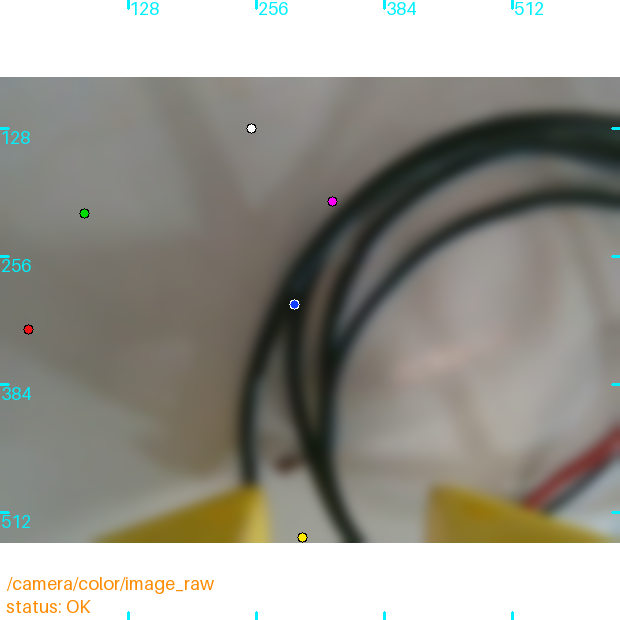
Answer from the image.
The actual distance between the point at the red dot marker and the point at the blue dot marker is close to 4.7 cm.
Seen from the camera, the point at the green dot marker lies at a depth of 8.6 cm.
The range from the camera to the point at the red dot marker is 8.9 cm.
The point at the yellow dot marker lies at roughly 11.2 cm from the camera.
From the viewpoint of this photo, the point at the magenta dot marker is 9.3 cm away.
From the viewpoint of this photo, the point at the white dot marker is 8.7 cm away.
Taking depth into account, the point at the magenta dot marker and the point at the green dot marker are 4.3 cm apart.
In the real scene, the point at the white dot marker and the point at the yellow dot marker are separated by 8.7 cm, point to point.
